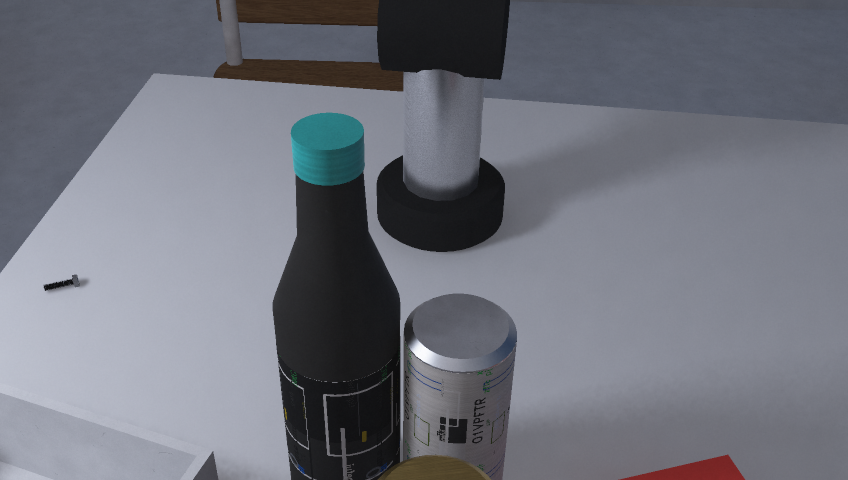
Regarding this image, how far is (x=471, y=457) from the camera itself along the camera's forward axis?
1.486 feet

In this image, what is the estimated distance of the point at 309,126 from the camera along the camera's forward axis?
15.22 inches

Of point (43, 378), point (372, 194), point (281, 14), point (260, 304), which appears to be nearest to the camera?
point (43, 378)

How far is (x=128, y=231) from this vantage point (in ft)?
2.339

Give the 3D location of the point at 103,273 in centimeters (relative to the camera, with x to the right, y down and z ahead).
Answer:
(-23.1, 2.4, 67.3)

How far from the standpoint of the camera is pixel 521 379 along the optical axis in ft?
1.953

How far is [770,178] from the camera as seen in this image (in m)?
0.786

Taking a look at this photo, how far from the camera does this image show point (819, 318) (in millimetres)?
646

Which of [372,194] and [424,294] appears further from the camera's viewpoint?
[372,194]

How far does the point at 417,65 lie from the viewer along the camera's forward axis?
2.048 feet

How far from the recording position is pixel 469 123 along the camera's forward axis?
2.160ft

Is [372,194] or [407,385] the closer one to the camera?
[407,385]

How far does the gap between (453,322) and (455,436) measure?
5.5cm

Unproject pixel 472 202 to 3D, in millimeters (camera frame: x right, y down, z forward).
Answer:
(36, -28, 690)

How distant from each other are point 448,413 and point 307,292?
3.45 inches

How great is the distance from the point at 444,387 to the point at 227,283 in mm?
287

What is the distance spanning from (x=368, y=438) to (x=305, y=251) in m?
0.109
